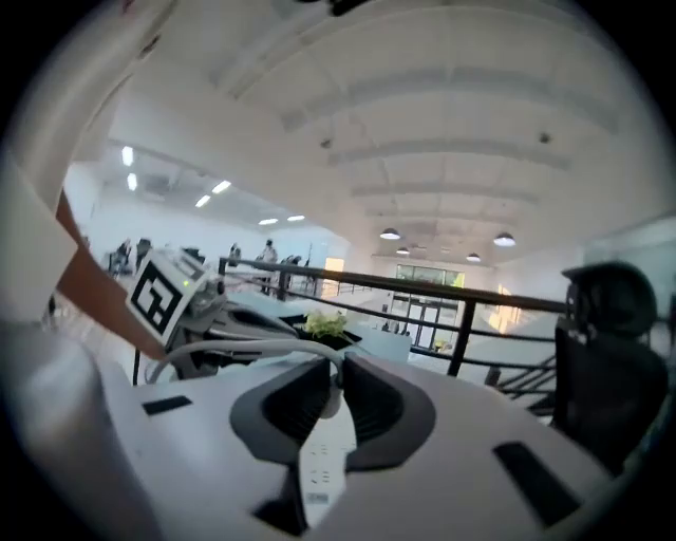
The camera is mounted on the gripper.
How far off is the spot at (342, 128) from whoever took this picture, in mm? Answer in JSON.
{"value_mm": 2534}
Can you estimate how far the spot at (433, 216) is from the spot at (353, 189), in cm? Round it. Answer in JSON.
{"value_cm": 297}
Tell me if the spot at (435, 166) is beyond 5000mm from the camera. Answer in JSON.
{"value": false}
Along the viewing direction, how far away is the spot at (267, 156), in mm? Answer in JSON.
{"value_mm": 2470}
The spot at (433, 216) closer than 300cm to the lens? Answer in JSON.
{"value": false}
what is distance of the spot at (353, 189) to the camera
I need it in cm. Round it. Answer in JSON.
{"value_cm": 493}
